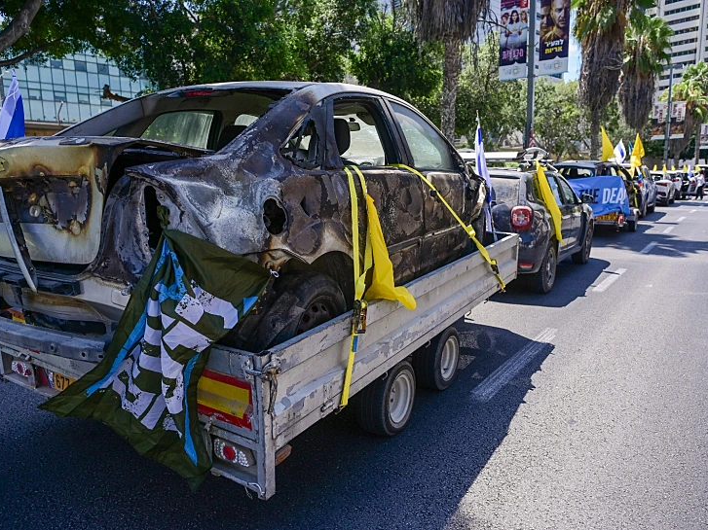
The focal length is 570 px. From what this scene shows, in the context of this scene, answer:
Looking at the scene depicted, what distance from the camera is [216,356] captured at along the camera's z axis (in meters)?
2.53

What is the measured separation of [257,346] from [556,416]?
2.60 metres

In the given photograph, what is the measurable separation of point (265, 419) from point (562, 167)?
13778 mm

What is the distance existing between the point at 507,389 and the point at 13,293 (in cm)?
373

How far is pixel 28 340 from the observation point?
116 inches

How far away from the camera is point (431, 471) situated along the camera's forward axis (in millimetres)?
3478

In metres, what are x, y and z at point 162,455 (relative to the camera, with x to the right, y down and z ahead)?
(-0.88, 0.87, 2.57)

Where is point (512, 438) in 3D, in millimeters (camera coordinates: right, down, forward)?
(1101, 1203, 3944)

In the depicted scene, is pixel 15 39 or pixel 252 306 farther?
pixel 15 39

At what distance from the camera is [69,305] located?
10.0ft

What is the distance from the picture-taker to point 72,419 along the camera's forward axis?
13.5 ft

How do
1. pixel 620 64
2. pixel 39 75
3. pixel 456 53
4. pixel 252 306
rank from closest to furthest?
pixel 252 306 < pixel 456 53 < pixel 620 64 < pixel 39 75

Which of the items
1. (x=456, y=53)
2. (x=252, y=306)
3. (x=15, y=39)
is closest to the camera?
(x=252, y=306)

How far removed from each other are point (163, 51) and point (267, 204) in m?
10.9

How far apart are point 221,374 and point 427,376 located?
230 centimetres

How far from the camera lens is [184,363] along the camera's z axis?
249 cm

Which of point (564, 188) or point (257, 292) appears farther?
point (564, 188)

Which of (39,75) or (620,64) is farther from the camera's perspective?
(39,75)

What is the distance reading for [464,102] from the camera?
2506 cm

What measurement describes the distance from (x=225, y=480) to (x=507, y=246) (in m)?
3.51

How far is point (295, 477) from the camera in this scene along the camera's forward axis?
3368 mm

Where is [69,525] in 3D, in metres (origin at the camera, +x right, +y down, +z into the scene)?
(-1.46, 1.34, 2.89)

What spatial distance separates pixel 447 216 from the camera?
15.4 feet
